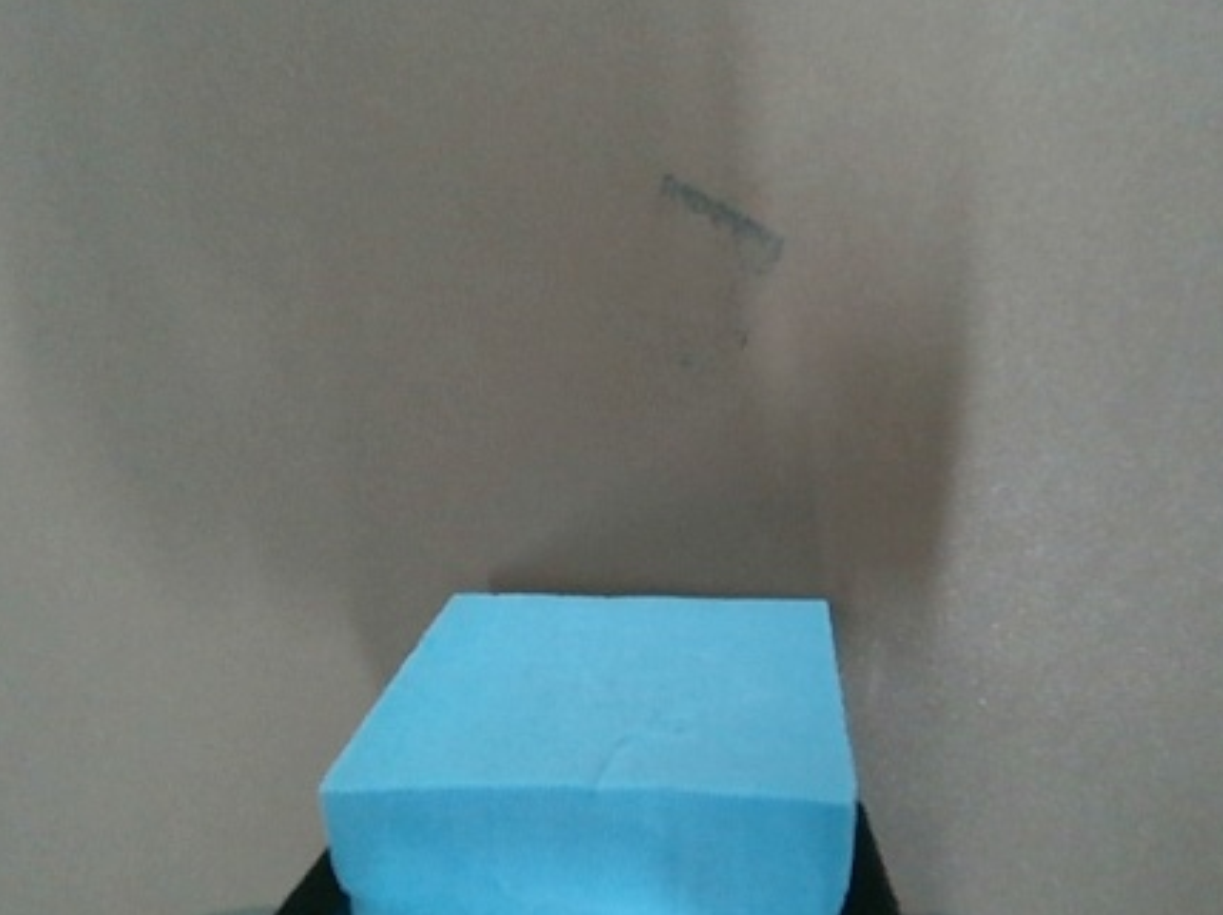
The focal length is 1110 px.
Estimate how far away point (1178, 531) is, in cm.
16.5
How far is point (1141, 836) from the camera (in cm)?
17.9
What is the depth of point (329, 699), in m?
0.19
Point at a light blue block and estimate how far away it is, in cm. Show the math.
Position in the image: (591, 799)
Endpoints: (337, 872), (848, 872)
Size in the image = 848 - 337 = 511 px
Actual size ≈ 5.6 cm
Distance from the camera = focal length × actual size / size in the image = 1110 × 5.6 / 511 = 12.2 cm
